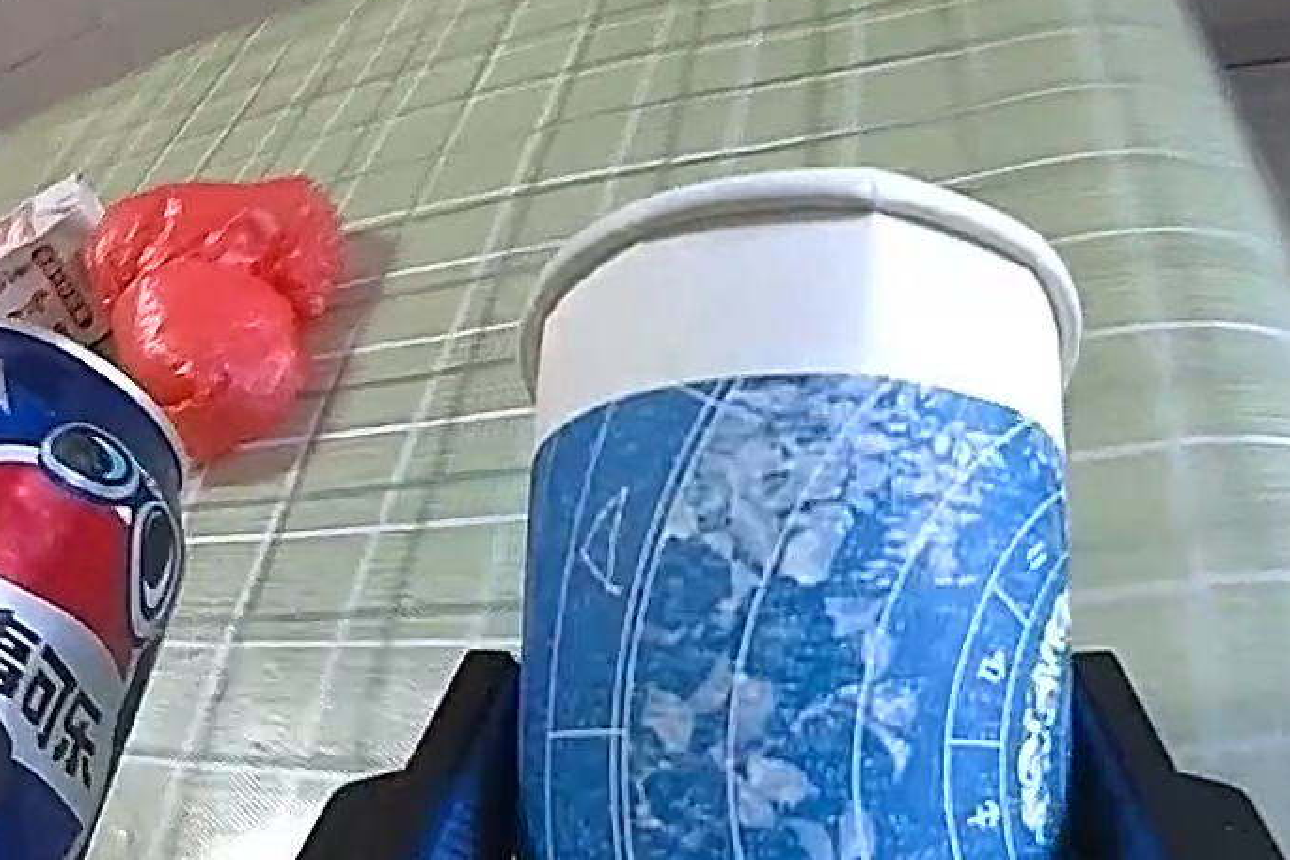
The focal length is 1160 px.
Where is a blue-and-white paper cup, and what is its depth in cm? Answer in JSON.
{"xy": [796, 710], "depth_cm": 8.1}
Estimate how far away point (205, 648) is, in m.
0.248
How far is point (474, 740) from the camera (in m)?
0.095
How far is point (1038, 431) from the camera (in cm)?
9.9
